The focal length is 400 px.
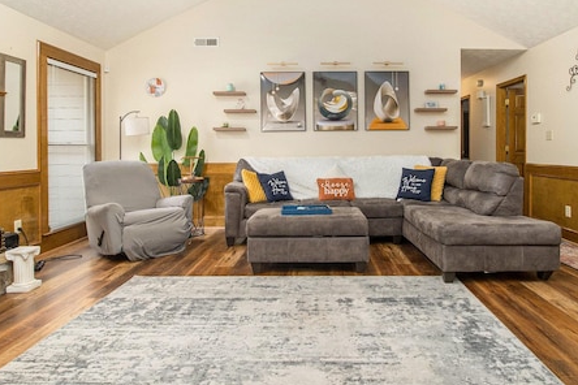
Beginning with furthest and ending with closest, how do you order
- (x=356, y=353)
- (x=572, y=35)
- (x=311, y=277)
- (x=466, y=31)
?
(x=466, y=31) → (x=572, y=35) → (x=311, y=277) → (x=356, y=353)

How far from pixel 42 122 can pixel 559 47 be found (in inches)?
217

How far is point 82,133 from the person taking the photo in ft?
16.3

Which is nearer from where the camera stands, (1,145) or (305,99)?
(1,145)

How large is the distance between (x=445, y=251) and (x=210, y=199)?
3292 mm

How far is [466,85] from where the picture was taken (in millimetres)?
6722

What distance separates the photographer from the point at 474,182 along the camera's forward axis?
3637 mm

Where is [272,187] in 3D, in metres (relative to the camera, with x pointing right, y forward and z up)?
(-0.17, 4.49, 0.06)

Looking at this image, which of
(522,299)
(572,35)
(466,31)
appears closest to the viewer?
(522,299)

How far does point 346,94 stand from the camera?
16.7 ft

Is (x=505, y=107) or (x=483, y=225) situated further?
(x=505, y=107)

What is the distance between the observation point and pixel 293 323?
2305 mm

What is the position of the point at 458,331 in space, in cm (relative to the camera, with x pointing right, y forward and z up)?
(91, 213, -73)

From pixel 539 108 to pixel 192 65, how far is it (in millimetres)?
4352

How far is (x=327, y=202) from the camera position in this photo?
4.36 metres

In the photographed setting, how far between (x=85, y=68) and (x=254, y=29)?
2069 mm

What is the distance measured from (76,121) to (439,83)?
14.6 ft

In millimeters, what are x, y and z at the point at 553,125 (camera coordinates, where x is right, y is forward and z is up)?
(2996, 4292, 757)

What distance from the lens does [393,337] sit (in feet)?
6.83

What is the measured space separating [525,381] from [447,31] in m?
4.47

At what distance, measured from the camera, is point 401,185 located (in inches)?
175

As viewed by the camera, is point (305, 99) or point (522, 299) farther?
point (305, 99)

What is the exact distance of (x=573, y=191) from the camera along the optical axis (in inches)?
158
